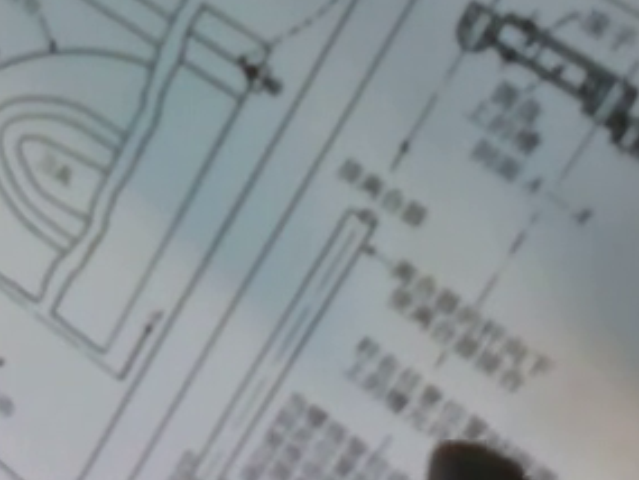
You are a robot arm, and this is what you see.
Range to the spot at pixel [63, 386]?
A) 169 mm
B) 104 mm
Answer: A
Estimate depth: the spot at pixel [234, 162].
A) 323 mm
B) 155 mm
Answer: B
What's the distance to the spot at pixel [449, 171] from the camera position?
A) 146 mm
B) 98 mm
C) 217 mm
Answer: A
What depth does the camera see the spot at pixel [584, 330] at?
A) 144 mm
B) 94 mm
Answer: A
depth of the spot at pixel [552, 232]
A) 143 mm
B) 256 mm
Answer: A
